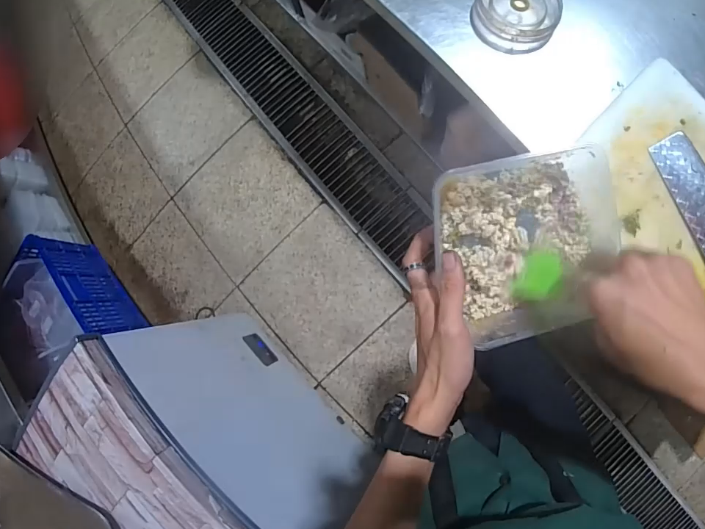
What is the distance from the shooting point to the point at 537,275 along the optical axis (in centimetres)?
40.6

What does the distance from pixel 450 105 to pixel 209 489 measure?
0.821 meters

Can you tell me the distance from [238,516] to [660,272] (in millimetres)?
624

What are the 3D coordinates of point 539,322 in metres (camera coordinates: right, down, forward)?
(0.167, 0.052, 0.378)

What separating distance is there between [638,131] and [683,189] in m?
0.099

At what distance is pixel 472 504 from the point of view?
0.399 metres

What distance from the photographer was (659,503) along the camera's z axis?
44.58 inches

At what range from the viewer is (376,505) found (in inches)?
13.43

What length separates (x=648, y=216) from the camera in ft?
1.564

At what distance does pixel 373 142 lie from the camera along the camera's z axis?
53.18 inches

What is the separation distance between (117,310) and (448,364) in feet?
3.747

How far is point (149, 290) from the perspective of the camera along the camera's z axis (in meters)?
1.418

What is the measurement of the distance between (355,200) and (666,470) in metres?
1.395

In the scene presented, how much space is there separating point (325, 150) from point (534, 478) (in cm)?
122.3

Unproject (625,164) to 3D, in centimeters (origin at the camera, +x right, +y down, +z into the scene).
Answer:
(33.4, -13.4, 48.2)

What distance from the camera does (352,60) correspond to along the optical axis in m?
1.135

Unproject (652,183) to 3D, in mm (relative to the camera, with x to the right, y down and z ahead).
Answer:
(374, -113, 477)

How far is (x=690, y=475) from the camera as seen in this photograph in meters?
1.113
